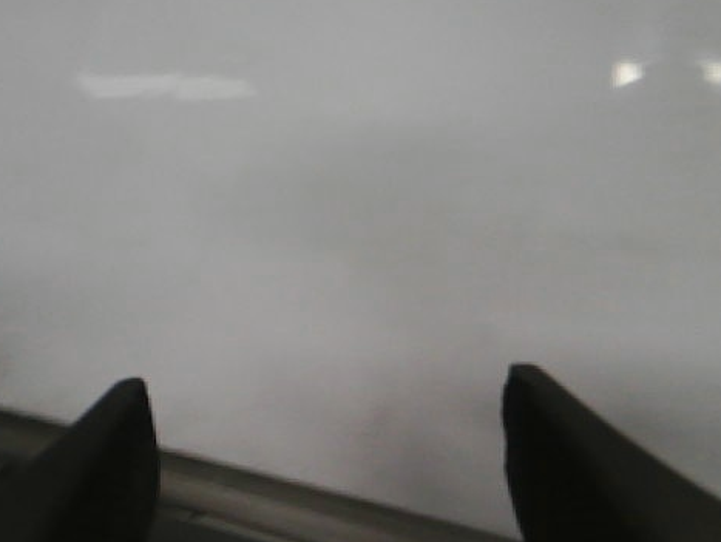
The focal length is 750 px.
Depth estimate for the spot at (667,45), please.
Approximately 172 millimeters.

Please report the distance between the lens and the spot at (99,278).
The depth is 254 millimeters.

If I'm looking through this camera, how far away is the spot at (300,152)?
Estimated at 211 millimeters.

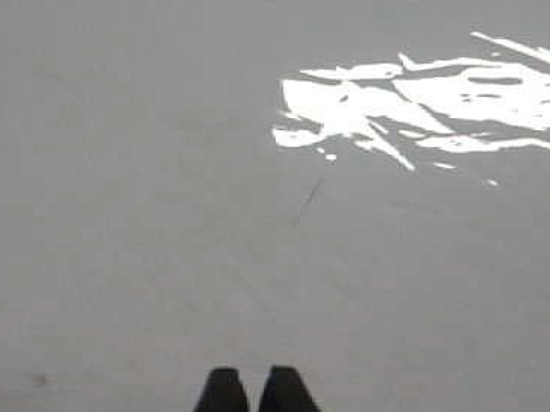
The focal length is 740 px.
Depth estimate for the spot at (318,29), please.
Approximately 222 millimeters.

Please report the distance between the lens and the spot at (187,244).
The depth is 190 millimeters.

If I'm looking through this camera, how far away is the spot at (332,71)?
Estimated at 217 millimeters.

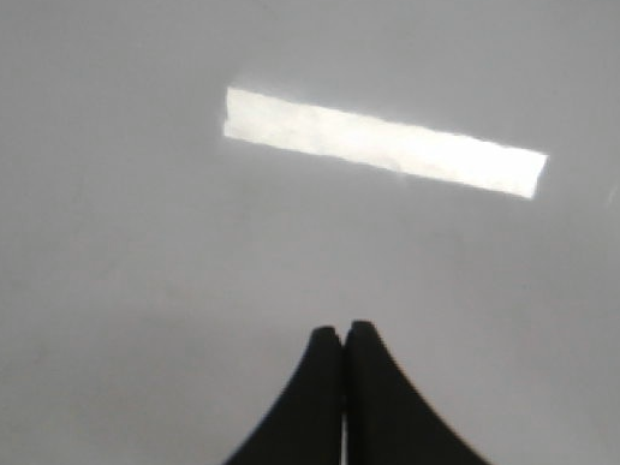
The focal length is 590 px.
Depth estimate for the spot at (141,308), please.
Approximately 215 millimeters.

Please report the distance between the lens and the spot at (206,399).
The depth is 209 millimeters.

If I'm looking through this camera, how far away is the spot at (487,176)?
Estimated at 237 millimeters.

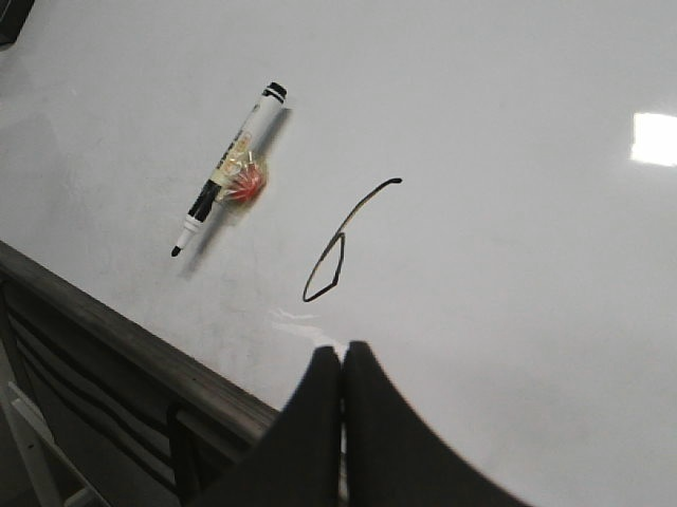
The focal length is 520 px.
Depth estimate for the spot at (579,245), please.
Approximately 241 millimeters.

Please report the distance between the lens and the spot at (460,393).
The depth is 248 millimeters.

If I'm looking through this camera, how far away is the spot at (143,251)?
Estimated at 414 millimeters.

